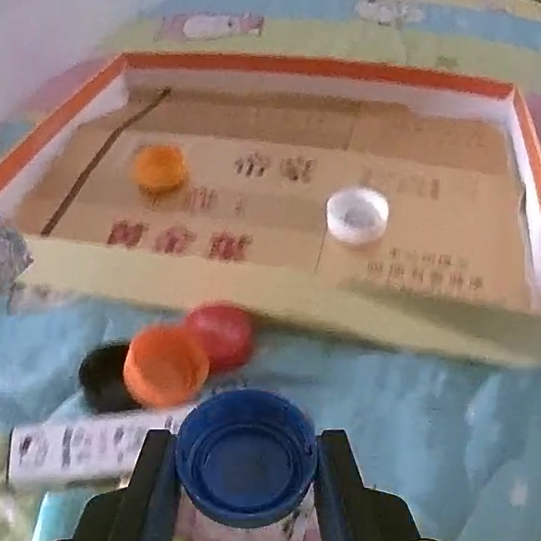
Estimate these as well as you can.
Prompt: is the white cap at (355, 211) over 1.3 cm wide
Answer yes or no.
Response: yes

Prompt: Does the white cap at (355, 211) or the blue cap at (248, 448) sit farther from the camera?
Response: the white cap

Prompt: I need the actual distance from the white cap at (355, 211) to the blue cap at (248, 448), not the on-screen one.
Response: 0.187 m

